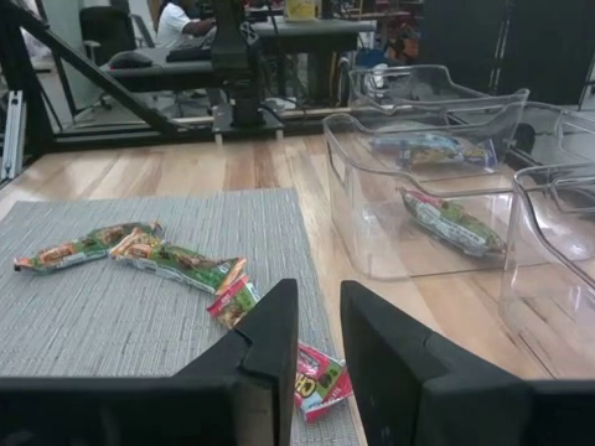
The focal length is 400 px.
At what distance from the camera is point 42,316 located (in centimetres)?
31.7

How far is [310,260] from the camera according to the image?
0.388m

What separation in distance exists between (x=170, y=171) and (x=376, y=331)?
0.568 metres

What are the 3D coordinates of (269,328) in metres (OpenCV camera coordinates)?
(-0.005, 0.020, 0.075)

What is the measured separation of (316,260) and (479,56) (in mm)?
5189

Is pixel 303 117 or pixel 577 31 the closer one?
pixel 303 117

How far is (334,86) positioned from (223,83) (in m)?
0.590

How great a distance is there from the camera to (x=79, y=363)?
27.4 centimetres

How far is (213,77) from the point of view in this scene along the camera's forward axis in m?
1.097

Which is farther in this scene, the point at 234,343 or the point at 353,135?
the point at 353,135

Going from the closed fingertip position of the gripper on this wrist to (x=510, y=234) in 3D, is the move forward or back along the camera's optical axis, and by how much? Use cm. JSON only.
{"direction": "forward", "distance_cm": 19.2}

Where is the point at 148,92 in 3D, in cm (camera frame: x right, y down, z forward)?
(-42.0, -36.7, 111.1)

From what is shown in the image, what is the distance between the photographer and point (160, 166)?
0.613 m

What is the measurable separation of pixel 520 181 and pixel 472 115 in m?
0.296

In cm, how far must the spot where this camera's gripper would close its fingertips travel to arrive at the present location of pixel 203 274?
25.7

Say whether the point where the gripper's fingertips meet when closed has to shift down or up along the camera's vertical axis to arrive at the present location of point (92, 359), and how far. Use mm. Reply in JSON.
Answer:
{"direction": "down", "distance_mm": 78}

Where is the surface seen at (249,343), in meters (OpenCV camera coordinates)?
(-0.008, 0.021, 0.069)

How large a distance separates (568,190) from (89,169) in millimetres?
614

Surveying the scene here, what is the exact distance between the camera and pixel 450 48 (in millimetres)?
4822

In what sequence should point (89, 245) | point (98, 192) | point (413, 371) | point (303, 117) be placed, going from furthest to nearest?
point (303, 117)
point (98, 192)
point (89, 245)
point (413, 371)

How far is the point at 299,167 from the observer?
0.598 metres

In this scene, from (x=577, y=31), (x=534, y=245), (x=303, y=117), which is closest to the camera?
(x=534, y=245)

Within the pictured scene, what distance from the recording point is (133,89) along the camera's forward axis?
109.7 centimetres

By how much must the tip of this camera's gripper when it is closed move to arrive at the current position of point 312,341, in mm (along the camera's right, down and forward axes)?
(5, 67, 185)

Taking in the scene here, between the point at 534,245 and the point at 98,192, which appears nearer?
the point at 534,245

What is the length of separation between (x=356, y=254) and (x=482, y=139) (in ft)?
1.014

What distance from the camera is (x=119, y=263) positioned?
15.11 inches
